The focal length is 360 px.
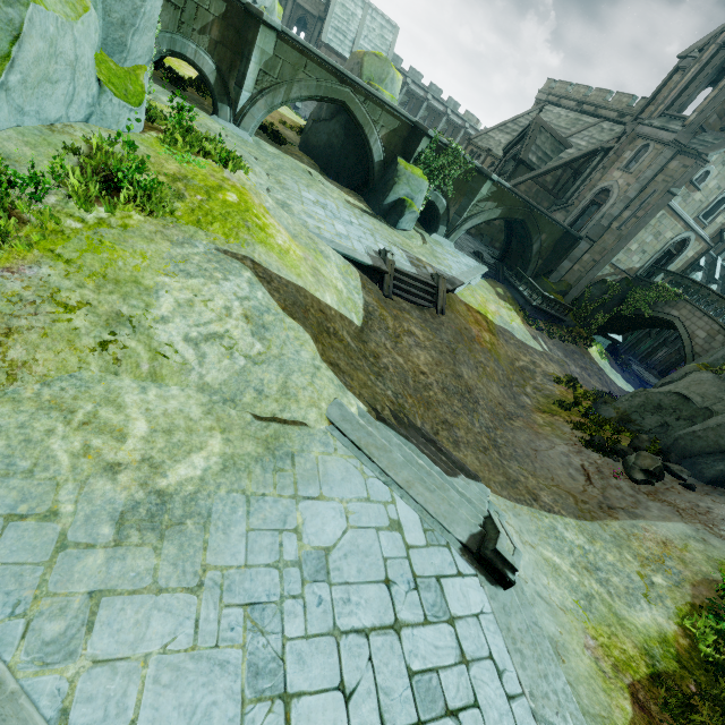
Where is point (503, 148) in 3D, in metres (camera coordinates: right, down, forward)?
(12.79, -19.37, 32.88)

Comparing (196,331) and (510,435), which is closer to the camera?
(196,331)

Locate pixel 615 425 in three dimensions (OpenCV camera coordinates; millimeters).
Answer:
(10629, 2640, 15219)

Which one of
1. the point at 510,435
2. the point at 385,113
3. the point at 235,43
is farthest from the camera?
the point at 385,113

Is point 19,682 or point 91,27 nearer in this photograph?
point 19,682

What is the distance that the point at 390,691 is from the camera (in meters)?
4.13

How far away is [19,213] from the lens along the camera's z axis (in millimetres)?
5734

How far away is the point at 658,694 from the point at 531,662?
346 cm

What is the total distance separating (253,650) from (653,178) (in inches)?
1338

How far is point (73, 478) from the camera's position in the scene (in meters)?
4.09

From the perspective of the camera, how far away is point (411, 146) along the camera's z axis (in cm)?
2066

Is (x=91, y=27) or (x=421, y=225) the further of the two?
(x=421, y=225)

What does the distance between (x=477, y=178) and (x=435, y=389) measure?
1729 cm

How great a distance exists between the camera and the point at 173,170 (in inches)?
348

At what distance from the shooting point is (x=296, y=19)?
43.4m

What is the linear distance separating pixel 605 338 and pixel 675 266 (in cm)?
706

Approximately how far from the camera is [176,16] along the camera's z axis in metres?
15.6

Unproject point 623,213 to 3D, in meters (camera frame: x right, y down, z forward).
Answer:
(19.16, -10.93, 26.59)

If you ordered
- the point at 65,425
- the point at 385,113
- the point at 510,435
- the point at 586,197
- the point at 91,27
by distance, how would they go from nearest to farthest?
the point at 65,425, the point at 91,27, the point at 510,435, the point at 385,113, the point at 586,197

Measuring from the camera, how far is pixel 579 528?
9586mm

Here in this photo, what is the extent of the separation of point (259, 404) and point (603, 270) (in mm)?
29641

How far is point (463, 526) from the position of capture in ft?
21.3

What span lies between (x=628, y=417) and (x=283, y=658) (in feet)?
59.5
